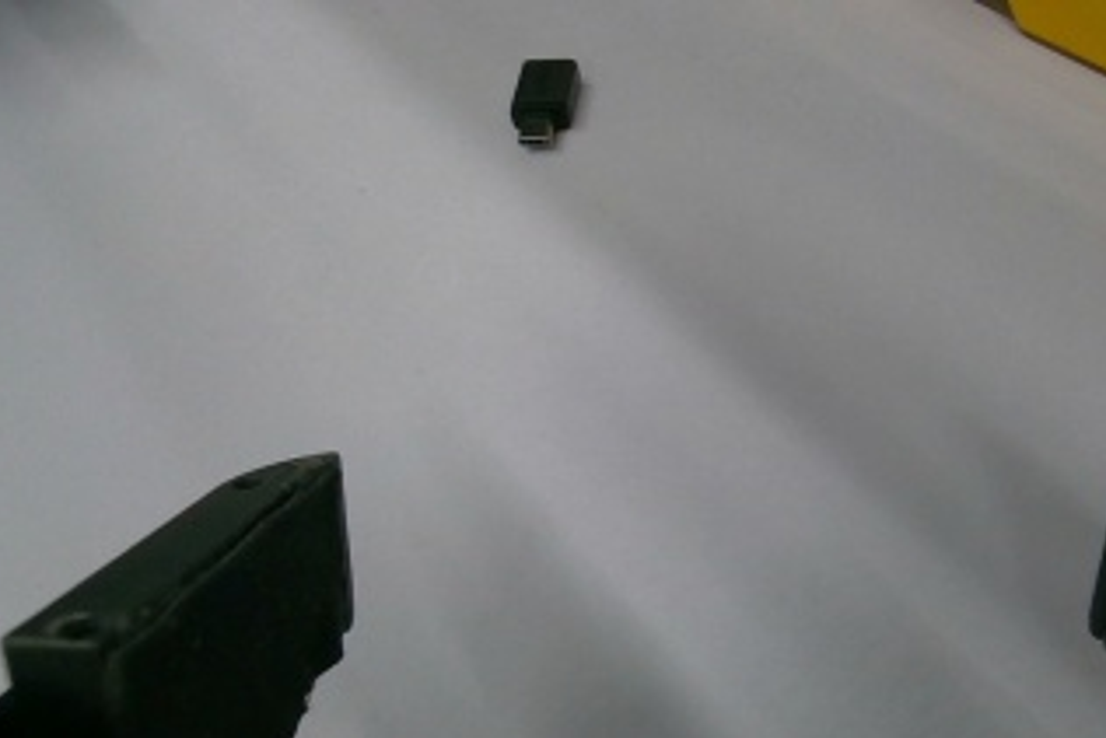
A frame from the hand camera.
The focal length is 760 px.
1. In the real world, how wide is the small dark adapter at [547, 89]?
1.5 centimetres
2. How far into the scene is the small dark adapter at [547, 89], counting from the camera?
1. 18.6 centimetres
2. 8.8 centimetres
1
